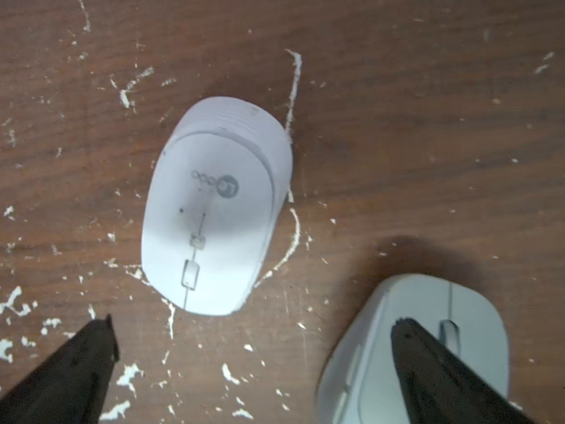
Roughly how long would you say the white mouse at pixel (220, 181) is (m)? Number only.

0.093

I'd like to know the width of the white mouse at pixel (220, 181). Report lengths in m. Number only.

0.056

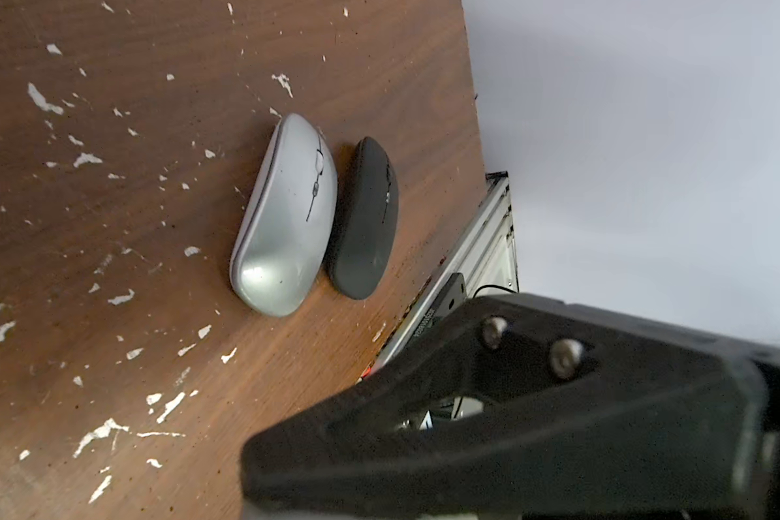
Roughly how long would you say the largest mouse at pixel (288, 220) is (m)? Number only.

0.103

